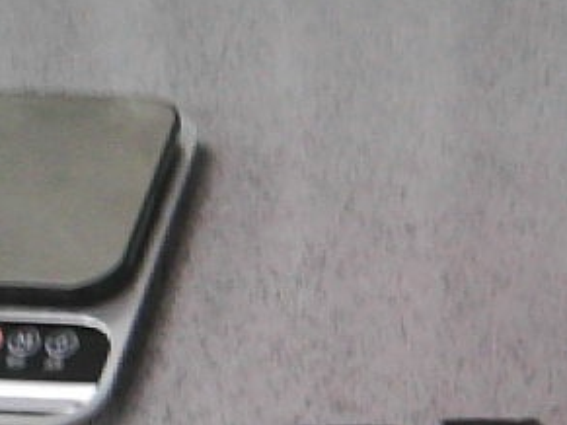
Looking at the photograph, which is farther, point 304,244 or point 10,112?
point 10,112

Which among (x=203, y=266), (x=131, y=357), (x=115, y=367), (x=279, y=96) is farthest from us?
(x=279, y=96)

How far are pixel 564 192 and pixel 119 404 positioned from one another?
0.24 metres

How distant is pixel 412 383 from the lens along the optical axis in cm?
38.9

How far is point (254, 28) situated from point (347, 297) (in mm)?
258

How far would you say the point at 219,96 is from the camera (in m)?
0.56

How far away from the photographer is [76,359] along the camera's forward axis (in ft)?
1.25

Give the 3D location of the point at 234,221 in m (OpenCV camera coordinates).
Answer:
(-0.024, 0.004, 0.476)

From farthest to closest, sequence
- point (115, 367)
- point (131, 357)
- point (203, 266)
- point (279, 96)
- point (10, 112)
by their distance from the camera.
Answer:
point (279, 96) → point (10, 112) → point (203, 266) → point (131, 357) → point (115, 367)

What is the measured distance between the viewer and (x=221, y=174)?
1.663 feet

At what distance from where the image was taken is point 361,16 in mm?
638

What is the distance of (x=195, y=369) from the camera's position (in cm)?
40.2

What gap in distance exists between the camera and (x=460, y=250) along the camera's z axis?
45.1 cm

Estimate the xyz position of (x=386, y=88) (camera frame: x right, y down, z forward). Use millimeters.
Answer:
(61, -73, 567)

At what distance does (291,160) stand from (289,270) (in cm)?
8.6

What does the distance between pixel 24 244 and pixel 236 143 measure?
14.9 centimetres

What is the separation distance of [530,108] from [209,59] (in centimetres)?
19.8

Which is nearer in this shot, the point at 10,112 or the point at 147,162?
the point at 147,162

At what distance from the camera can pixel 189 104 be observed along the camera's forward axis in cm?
56.0

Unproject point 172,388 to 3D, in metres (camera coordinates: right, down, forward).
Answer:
(-0.044, 0.071, 0.394)

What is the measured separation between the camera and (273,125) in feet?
1.77

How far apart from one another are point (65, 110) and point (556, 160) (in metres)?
0.25

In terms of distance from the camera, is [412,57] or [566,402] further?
[412,57]
